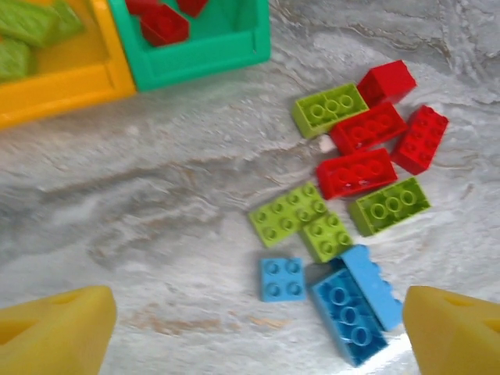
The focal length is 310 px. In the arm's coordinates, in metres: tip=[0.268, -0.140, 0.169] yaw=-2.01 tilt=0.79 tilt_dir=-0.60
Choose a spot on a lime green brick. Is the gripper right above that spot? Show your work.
Lime green brick: pixel (316, 112)
Spot straight below the gripper: (226, 296)
Error right in the image ≈ 0.078 m
Error up in the image ≈ 0.160 m
Image right, in the arm's axes = (cos(yaw), sin(yaw)) = (cos(-2.01), sin(-2.01)) = (-0.425, -0.905)
Image up, in the arm's axes = (-sin(yaw), cos(yaw)) = (0.905, -0.425)
Move = error right · image right + error up · image up = 0.078 · (-0.425, -0.905) + 0.160 · (0.905, -0.425) = (0.112, -0.139) m
New position = tip + move = (0.268, -0.140) + (0.112, -0.139) = (0.380, -0.279) m
Distance to move = √(0.112² + (-0.139)²) = 0.179 m
Lined up (within 0.02 m)? 0.179 ≥ 0.02, so no
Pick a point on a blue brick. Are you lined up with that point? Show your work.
Blue brick: pixel (348, 316)
Spot straight below the gripper: (226, 296)
Error right in the image ≈ 0.091 m
Error up in the image ≈ -0.015 m
Image right, in the arm's axes = (cos(yaw), sin(yaw)) = (cos(-2.01), sin(-2.01)) = (-0.425, -0.905)
Image up, in the arm's axes = (-sin(yaw), cos(yaw)) = (0.905, -0.425)
Move = error right · image right + error up · image up = 0.091 · (-0.425, -0.905) + (-0.015) · (0.905, -0.425) = (-0.052, -0.076) m
New position = tip + move = (0.268, -0.140) + (-0.052, -0.076) = (0.216, -0.216) m
Distance to move = √((-0.052)² + (-0.076)²) = 0.092 m
Lined up (within 0.02 m)? 0.092 ≥ 0.02, so no
